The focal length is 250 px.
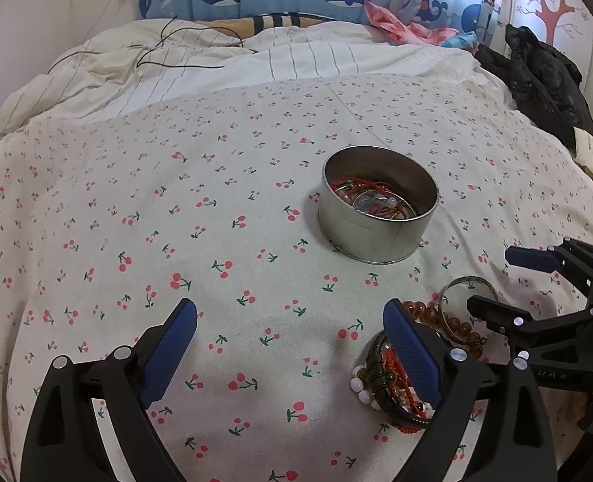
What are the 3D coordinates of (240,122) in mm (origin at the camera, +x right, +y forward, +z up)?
(-76, 312, 162)

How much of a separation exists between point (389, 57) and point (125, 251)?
74.7 cm

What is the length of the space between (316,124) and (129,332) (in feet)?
1.061

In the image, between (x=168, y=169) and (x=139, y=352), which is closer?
(x=139, y=352)

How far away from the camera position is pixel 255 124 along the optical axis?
12.22 inches

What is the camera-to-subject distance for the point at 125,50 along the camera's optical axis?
43.0cm

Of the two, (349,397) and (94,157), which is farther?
(94,157)

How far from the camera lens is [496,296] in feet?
0.529

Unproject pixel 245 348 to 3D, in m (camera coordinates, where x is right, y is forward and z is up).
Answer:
(-0.031, 0.146, -0.068)

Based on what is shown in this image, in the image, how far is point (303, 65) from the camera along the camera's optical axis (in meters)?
0.488

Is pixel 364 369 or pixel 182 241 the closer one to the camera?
pixel 364 369

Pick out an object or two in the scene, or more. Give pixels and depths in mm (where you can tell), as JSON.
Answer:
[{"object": "round metal tin", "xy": [375, 229], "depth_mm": 162}, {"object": "black cable", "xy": [184, 66]}, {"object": "silver bangle", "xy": [469, 281]}, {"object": "striped duvet", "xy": [290, 58], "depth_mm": 486}]

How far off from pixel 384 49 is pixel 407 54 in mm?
78

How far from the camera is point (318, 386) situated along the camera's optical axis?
0.438 ft

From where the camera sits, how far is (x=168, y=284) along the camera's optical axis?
0.557 feet

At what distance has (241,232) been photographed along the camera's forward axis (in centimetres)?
19.6

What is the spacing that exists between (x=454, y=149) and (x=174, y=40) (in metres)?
0.870

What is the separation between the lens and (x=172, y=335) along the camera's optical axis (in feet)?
0.281
